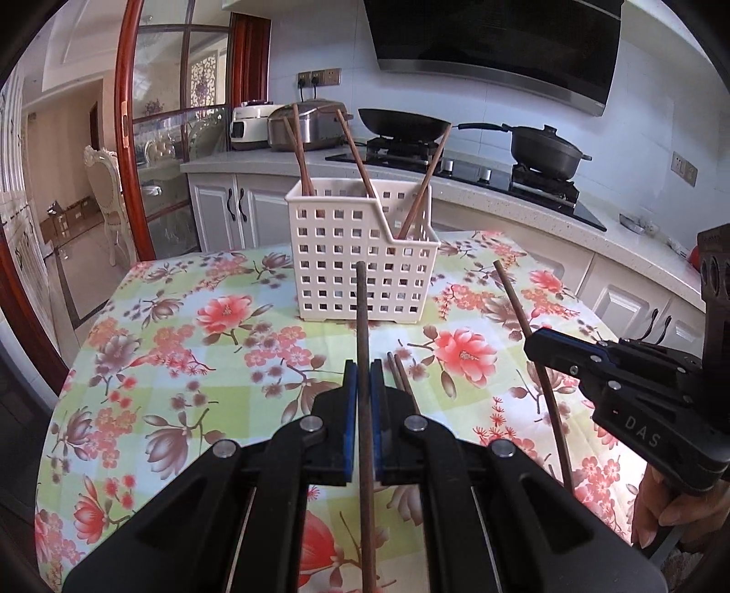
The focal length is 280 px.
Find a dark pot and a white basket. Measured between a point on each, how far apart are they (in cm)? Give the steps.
Dark pot: at (541, 151), depth ≈ 58.0 cm
White basket: at (341, 227), depth ≈ 25.2 cm
Difference in the image plane ≈ 61.2 cm
Depth difference = 58.0 - 25.2 = 32.8 cm
Straight-line distance = sqrt(difference in the image plane^2 + depth difference^2) = sqrt(61.2^2 + 32.8^2) = 69.4 cm
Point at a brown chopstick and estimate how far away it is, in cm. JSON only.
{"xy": [414, 210], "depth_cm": 30.2}
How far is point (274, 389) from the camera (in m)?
0.246
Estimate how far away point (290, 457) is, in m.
0.062
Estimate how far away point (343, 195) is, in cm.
30.9
